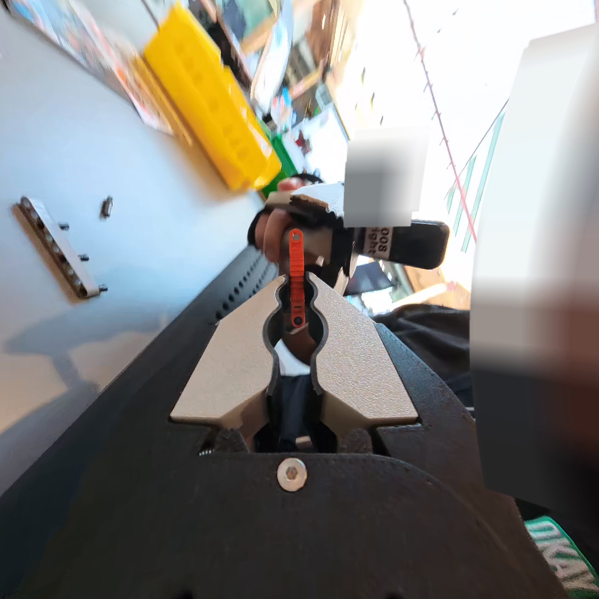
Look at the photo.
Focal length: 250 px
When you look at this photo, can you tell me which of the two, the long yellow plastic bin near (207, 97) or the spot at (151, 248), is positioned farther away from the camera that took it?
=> long yellow plastic bin near (207, 97)
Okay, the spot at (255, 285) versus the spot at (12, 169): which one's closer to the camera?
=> spot at (12, 169)
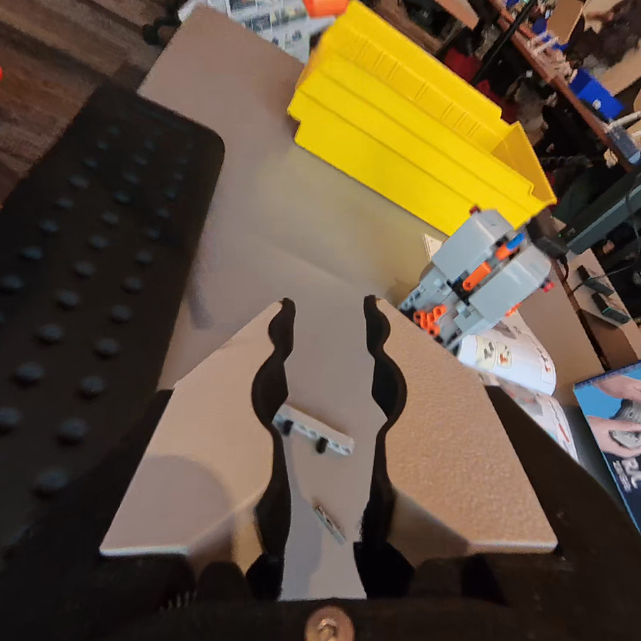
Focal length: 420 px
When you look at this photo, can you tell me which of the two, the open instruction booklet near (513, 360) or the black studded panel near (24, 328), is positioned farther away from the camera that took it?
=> open instruction booklet
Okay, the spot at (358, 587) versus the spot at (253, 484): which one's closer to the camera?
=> spot at (253, 484)
